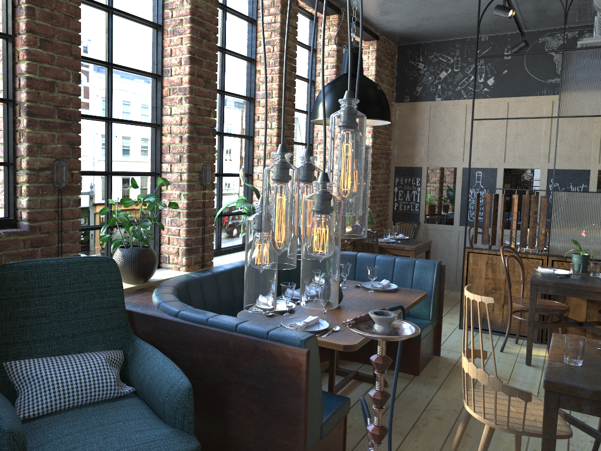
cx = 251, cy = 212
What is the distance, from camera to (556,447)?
9.73 ft

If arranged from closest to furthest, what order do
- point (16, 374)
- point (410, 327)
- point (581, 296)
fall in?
point (410, 327) < point (16, 374) < point (581, 296)

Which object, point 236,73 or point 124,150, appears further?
point 236,73

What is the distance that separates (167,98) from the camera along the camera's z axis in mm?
3612

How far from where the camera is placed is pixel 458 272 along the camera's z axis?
687cm

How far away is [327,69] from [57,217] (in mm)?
3756

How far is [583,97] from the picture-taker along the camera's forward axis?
4569 millimetres

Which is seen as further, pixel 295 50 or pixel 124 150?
pixel 295 50

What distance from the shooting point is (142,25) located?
350 centimetres

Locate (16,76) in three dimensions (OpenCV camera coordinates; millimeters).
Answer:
(-1161, -671, 2550)

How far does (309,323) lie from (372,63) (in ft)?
14.9

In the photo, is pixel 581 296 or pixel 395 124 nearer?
pixel 581 296

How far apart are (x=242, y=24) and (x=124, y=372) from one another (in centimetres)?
314

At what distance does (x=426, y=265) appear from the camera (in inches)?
168

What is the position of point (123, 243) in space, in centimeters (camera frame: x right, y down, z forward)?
(-79, 19, 321)

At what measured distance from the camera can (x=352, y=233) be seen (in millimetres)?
1209

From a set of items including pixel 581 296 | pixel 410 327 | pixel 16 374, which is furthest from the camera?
pixel 581 296

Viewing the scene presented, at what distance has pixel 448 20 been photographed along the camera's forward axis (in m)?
5.97

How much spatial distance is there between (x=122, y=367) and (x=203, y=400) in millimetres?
438

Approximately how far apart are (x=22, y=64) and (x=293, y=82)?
8.86ft

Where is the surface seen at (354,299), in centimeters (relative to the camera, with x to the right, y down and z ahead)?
(72, 61, 359)

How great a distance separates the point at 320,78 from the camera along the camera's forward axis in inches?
221

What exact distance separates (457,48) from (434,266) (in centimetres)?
378
